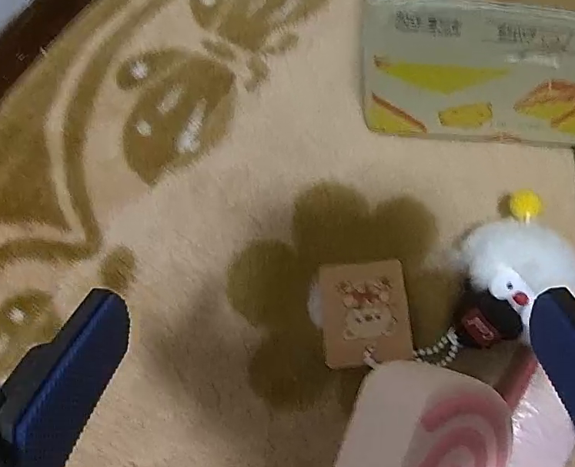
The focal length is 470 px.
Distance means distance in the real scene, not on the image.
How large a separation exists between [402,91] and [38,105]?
0.266 metres

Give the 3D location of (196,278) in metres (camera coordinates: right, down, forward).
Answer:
(-0.046, 0.023, 0.240)

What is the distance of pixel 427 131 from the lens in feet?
0.793

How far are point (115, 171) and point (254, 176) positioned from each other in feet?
0.310

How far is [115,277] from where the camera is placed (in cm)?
24.5

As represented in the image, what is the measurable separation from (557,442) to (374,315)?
0.358 feet

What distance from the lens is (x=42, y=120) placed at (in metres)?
0.307

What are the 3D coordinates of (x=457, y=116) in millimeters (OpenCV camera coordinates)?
(85, -57, 221)

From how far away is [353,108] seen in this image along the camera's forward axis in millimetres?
264

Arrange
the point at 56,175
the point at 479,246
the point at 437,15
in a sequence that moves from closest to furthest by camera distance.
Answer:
1. the point at 437,15
2. the point at 479,246
3. the point at 56,175

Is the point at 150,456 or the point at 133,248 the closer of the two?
the point at 150,456

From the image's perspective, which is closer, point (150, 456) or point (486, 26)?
point (486, 26)

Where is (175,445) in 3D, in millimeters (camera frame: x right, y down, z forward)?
(-56, 106, 214)

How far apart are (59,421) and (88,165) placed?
0.244m

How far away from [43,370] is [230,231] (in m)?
0.173

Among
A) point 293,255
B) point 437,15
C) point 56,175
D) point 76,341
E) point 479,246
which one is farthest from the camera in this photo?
point 56,175

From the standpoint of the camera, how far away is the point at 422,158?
0.814 feet

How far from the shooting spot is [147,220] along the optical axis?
0.257 m

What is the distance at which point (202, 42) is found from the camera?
309 millimetres

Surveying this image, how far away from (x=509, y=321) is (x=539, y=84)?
0.347 feet

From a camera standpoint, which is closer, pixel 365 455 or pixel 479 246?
pixel 365 455

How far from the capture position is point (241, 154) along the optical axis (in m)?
0.264

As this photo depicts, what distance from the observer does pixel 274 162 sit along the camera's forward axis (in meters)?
0.260
